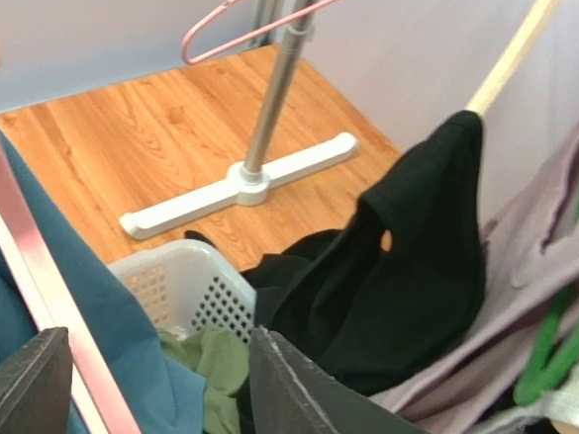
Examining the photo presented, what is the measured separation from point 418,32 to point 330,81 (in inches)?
7.75

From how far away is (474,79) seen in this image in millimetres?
867

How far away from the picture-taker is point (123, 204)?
80.2 centimetres

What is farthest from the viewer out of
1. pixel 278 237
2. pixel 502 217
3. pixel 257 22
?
pixel 257 22

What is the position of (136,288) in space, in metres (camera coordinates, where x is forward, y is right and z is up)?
(0.633, -0.156, -0.072)

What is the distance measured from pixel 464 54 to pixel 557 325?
0.592 meters

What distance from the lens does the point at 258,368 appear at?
5.13 inches

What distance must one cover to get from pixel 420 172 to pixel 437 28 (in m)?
0.540

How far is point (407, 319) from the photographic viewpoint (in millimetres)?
500

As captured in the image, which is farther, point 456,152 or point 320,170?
point 320,170

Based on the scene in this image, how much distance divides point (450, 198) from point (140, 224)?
0.433 metres

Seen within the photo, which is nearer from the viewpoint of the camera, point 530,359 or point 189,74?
point 530,359

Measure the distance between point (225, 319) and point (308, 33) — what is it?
0.305m

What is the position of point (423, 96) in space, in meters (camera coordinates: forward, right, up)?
(0.937, 0.175, 0.163)

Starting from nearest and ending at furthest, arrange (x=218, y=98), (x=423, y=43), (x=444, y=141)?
(x=444, y=141), (x=423, y=43), (x=218, y=98)

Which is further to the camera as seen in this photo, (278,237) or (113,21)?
(113,21)

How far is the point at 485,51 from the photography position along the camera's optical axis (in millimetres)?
844

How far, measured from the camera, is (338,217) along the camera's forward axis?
2.865 feet

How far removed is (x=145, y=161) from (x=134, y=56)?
0.768 ft

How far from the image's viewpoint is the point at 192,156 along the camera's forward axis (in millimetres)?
892

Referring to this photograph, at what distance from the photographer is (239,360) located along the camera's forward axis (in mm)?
596

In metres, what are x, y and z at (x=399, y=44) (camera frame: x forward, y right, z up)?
(0.945, 0.144, 0.236)

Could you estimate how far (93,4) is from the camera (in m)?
0.908
